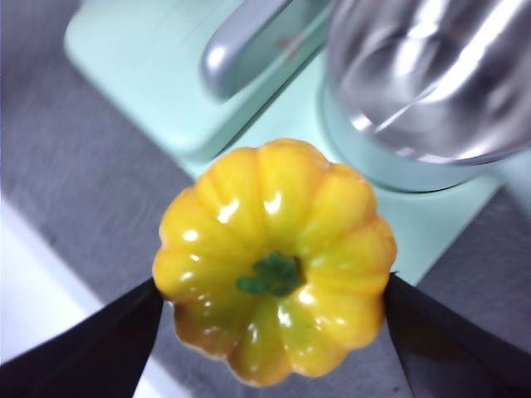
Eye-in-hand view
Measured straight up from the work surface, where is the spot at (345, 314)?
24.2 cm
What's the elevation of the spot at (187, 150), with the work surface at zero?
8.2 cm
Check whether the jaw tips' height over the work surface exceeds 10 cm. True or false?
true
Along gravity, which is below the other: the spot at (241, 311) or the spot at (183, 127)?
the spot at (183, 127)
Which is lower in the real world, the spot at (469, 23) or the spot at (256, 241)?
the spot at (469, 23)
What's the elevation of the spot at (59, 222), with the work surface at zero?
0.0 cm
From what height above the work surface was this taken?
35.3 cm
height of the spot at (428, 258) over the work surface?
5.5 cm
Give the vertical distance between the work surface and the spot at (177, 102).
9.0 cm
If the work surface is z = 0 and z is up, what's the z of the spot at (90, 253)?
0.0 cm
